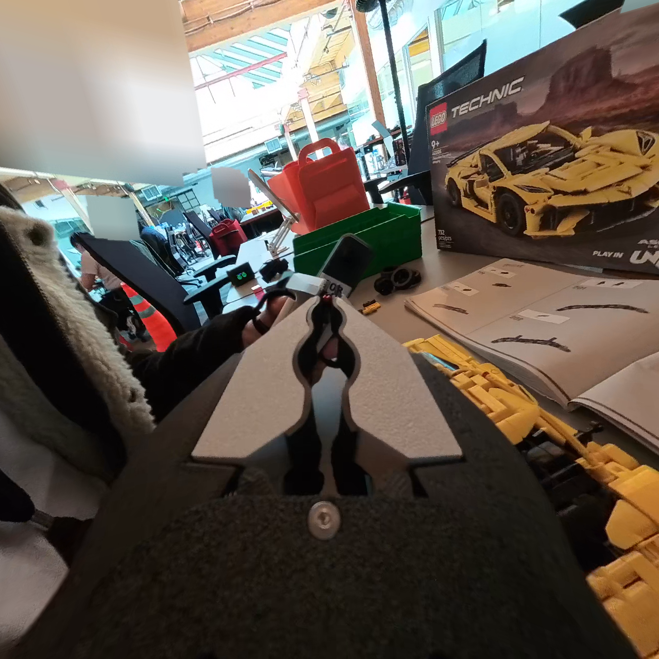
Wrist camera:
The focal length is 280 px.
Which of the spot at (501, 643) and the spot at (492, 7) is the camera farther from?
the spot at (492, 7)
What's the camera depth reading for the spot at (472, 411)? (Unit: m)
0.075 metres
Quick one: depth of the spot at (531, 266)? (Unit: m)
0.422 metres
